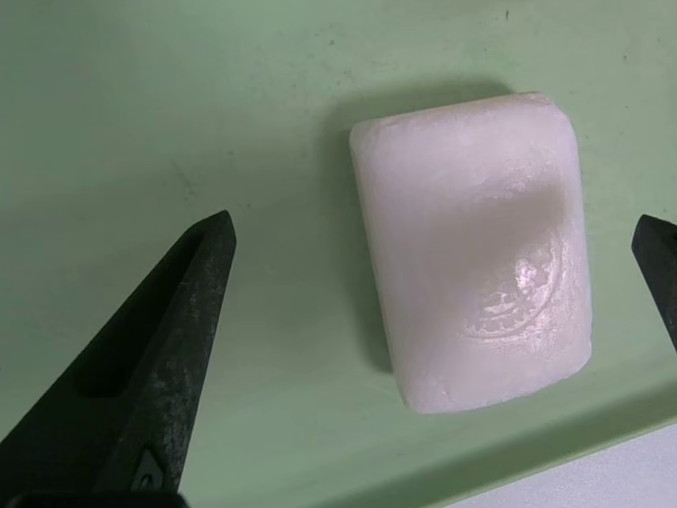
Holding the camera still, in which sideways direction must the pale soap bar be moved to be centred in the image? left
Is the pale soap bar over 2.8 centimetres wide? yes
For reaching the green tray at (120, 90), does the pale soap bar go up or down in the picture? up
Is the green tray at (120, 90) sitting left or right of the pale soap bar in the photo? left
